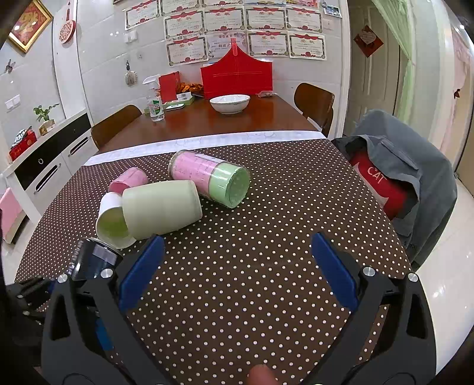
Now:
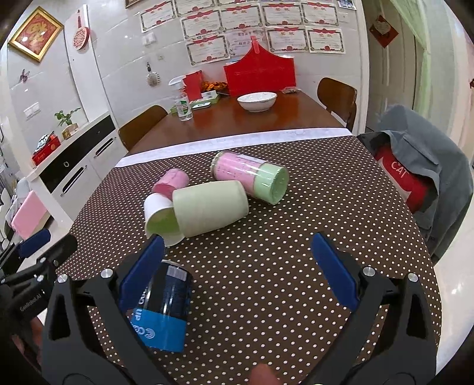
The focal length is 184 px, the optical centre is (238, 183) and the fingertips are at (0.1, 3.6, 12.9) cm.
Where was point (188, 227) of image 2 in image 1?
[136, 229]
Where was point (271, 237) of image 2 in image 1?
[226, 244]
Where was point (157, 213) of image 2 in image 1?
[107, 213]
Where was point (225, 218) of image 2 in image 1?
[176, 220]
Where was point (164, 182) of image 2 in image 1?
[120, 180]
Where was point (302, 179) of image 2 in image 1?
[265, 182]
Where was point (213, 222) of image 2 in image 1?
[163, 224]
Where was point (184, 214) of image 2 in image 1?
[132, 214]
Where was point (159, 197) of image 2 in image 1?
[114, 197]
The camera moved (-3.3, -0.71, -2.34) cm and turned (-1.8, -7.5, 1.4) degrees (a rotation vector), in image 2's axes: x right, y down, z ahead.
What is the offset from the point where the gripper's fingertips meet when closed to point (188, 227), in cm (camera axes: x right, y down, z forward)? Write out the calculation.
Match in image 1: (136, 229)
Lens distortion: too large to triangulate
Depth by eye ≈ 25.7 cm
Right of the camera ≈ -7.4 cm
Down from the camera ≈ 6.6 cm
From the fingertips = (right, down, depth) − fingertips = (-7.4, 6.6, 25.7) − (0.1, 3.6, 12.9) = (-7.5, 3.0, 12.8) cm
Is that point where the fingertips would close? no
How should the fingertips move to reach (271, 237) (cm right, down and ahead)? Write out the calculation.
Match in image 1: (226, 244)
Lens distortion: too large to triangulate
Depth by eye ≈ 27.1 cm
Right of the camera ≈ 5.1 cm
Down from the camera ≈ 8.4 cm
From the fingertips = (right, down, depth) − fingertips = (5.1, 8.4, 27.1) − (0.1, 3.6, 12.9) = (5.0, 4.8, 14.2) cm
Is that point where the fingertips would close? no
